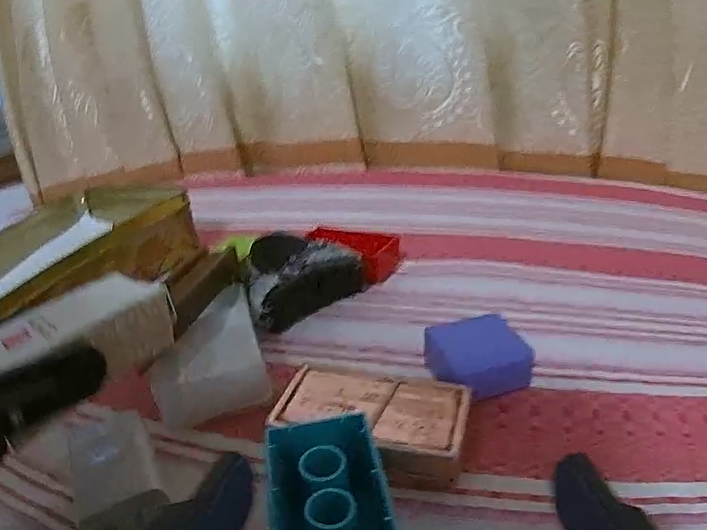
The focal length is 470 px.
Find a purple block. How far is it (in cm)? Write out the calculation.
Pixel: (477, 356)
Endpoints: (428, 368), (531, 348)
Size in pixels = sqrt((531 - 428)^2 + (368 - 348)^2) = 105 px
Physical size ≈ 4.7 cm
Depth = focal length * physical size / size in pixels = 470 * 4.7 / 105 = 21.0 cm
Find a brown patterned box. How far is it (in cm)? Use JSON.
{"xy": [389, 418], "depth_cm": 17.4}
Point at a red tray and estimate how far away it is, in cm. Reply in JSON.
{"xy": [358, 247], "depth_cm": 29.9}
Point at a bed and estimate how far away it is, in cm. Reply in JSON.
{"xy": [704, 339], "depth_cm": 23.3}
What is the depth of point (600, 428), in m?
0.19
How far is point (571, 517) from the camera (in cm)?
9.5
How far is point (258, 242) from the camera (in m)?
0.26
